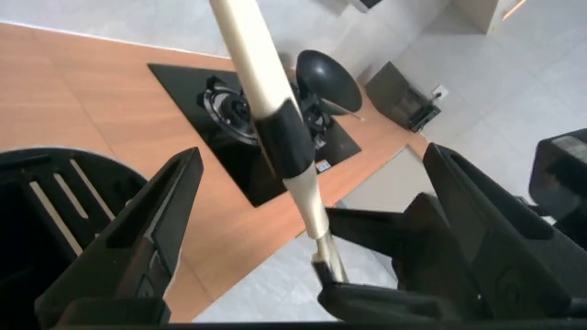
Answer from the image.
Of the tabletop located at <83, 92> and the black pan located at <326, 78>, the one farther from the camera is the black pan.
The distance from the black hob located at <198, 92> to the black pan located at <326, 78> is forty-eight centimetres.
The camera sees point <455, 16> at a depth of one hundred forty-six centimetres.
Point <513, 65> is more remote from the camera than point <36, 161> by one hundred seventeen centimetres.
The z-distance from the camera to the holder located at <41, 199> is eighteen centimetres.
The range from the camera to the black hob located at <198, 92> is seventy-five centimetres.
The camera is separated from point <113, 132> by fifty-one centimetres.
